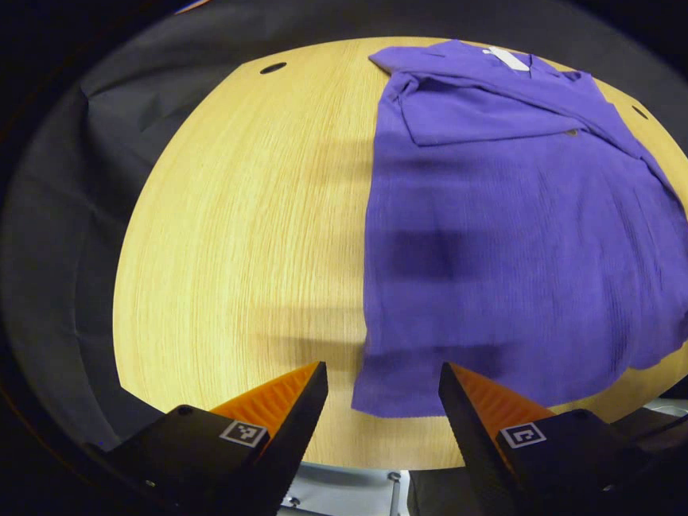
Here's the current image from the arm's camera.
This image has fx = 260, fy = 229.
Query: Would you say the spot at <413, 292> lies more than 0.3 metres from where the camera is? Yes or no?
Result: No.
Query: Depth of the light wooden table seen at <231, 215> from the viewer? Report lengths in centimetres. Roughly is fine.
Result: Relative to the camera, the light wooden table seen at <231, 215> sits at a depth of 23 centimetres.
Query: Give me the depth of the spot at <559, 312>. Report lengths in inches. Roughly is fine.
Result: Along the camera's viewing axis, the spot at <559, 312> is 5 inches out.
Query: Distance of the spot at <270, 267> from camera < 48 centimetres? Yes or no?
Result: Yes.
